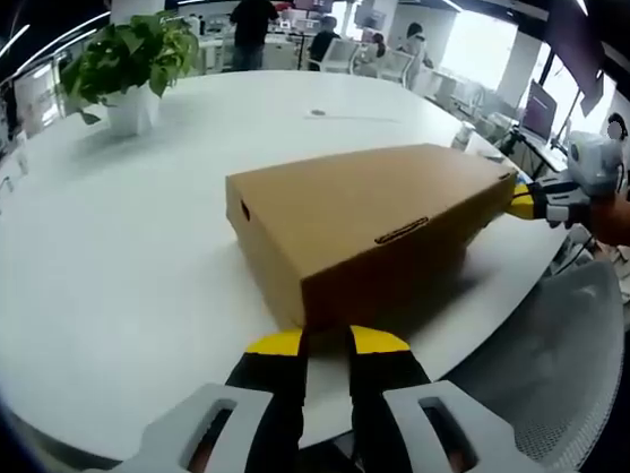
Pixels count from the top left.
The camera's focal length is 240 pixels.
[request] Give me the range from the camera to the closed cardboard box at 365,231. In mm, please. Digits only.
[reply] 114
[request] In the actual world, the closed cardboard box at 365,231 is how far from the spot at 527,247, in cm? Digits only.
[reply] 46.3
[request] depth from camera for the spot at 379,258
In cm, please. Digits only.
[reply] 10.9
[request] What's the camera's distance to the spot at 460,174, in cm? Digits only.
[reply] 18.3
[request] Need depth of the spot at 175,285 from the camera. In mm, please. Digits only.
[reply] 224
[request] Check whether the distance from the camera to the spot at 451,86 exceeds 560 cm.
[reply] Nope
